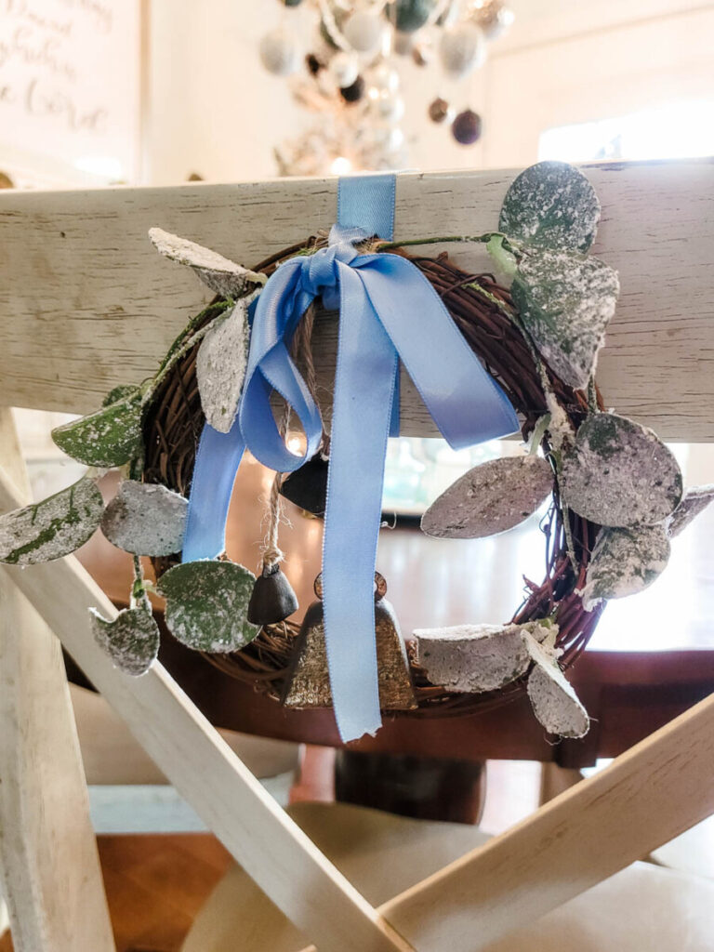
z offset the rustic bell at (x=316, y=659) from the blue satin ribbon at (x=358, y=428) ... 57 millimetres
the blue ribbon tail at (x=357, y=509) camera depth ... 380 millimetres
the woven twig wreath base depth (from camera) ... 396 millimetres
